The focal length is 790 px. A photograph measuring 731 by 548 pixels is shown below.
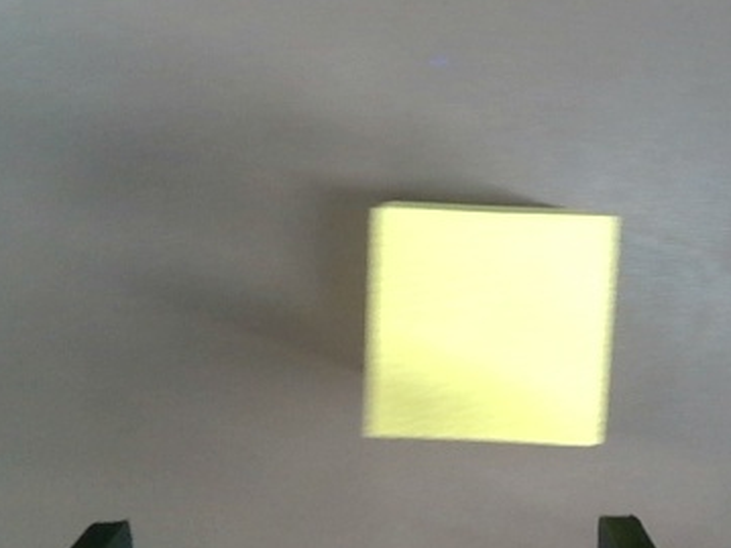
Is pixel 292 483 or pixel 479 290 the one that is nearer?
pixel 479 290

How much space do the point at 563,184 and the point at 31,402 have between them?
0.630ft

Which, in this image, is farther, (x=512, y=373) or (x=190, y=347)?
(x=190, y=347)

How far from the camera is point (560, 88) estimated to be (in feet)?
0.817

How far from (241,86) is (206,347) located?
0.087 meters

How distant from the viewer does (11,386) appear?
0.899 feet

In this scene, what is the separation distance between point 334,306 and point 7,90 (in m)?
0.128

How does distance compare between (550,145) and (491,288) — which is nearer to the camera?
(491,288)

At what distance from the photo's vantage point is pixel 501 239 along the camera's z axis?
199 millimetres

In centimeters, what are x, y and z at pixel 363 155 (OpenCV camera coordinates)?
(0.0, -3.9, 25.6)

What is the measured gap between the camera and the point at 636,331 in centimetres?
25.6

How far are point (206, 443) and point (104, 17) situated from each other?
14.4cm

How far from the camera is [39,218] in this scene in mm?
266

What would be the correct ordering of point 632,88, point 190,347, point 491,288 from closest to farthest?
point 491,288
point 632,88
point 190,347

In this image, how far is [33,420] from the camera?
275 mm

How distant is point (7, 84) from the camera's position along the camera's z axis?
0.262 m

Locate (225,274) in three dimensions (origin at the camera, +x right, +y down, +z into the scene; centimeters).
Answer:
(-4.6, 0.0, 26.4)

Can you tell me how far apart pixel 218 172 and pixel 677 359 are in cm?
16.3

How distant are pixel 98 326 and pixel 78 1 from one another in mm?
107

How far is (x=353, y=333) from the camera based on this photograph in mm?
263

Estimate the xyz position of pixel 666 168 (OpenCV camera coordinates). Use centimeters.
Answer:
(9.8, -3.4, 24.9)

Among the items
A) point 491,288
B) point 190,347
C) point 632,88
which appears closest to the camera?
point 491,288

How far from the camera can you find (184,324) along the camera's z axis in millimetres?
267
